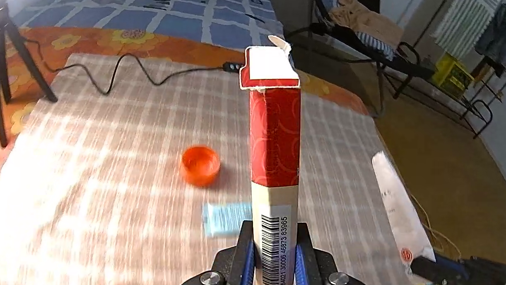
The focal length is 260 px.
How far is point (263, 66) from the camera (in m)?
0.086
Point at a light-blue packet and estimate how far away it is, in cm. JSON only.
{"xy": [227, 218], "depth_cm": 27.5}
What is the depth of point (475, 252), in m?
0.989
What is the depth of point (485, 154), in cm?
210.3
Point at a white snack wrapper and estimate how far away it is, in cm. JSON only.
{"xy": [401, 210], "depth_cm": 20.8}
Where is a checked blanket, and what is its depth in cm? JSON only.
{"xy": [107, 160], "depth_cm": 26.0}
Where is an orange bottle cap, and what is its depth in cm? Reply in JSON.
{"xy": [201, 165], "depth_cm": 30.0}
